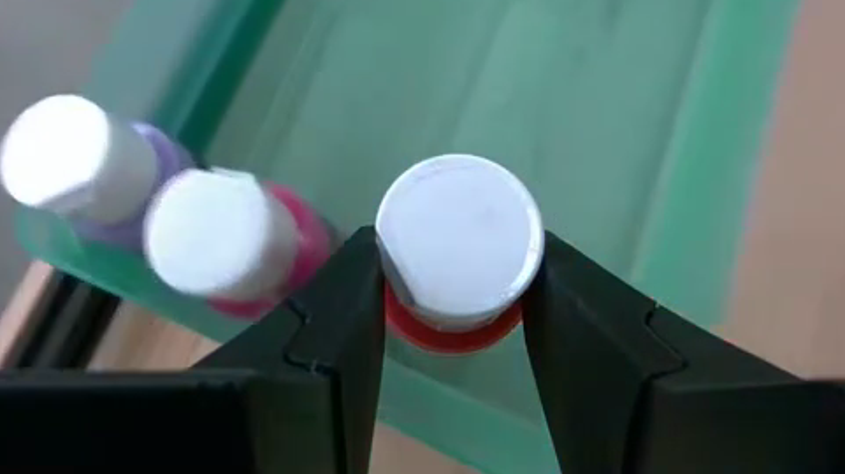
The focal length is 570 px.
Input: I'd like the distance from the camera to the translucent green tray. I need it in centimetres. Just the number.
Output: 23.2
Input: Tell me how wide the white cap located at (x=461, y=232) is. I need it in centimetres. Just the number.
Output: 2.6
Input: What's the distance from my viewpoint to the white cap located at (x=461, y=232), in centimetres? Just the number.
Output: 8.8
